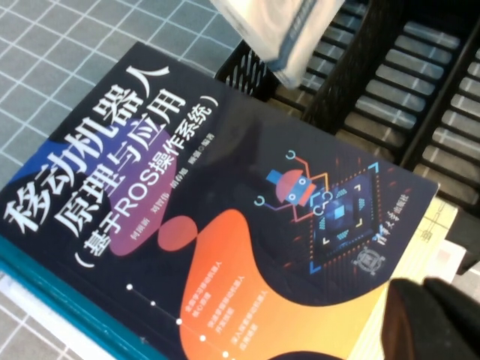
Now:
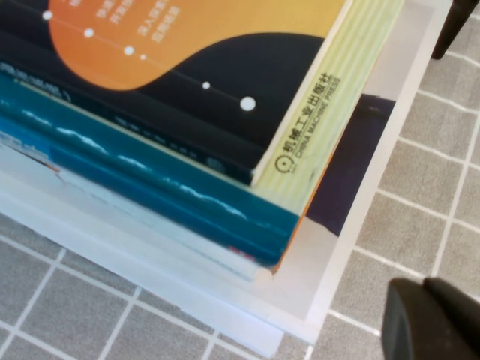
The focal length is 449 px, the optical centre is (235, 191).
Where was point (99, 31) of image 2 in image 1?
[208, 338]
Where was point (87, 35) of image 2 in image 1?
[201, 339]
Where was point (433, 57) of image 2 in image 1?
[456, 275]
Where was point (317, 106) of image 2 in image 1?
out of view
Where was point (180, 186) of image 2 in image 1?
out of view
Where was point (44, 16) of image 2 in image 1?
[177, 322]
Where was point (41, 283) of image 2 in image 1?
out of view
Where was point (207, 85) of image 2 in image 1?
out of view
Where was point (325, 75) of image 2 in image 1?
out of view
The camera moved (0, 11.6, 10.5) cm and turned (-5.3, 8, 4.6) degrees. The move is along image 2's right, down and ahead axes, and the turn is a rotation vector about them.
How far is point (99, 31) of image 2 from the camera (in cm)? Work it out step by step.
In image 1: (208, 338)
Lens distortion: small
Without the rotation = (208, 338) rotated by (5.3, -8, -4.6) degrees = (156, 299)
Disparity in y = 299 - 31 = 268 px
Pixels from centre = 299 - 191 = 108 px
Depth = (focal length * move down - pixels from centre * move ahead) / disparity = (449 * 11.6 - 108 * 10.5) / 268 = (5208.4 - 1134) / 268 = 4074.4 / 268 = 15.2 cm
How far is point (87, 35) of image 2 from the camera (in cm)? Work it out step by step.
In image 1: (201, 339)
Lens distortion: small
Without the rotation = (201, 339) rotated by (5.3, -8, -4.6) degrees = (149, 301)
Disparity in y = 301 - 35 = 266 px
Pixels from centre = 301 - 191 = 110 px
Depth = (focal length * move down - pixels from centre * move ahead) / disparity = (449 * 11.6 - 110 * 10.5) / 266 = (5208.4 - 1155) / 266 = 4053.4 / 266 = 15.2 cm
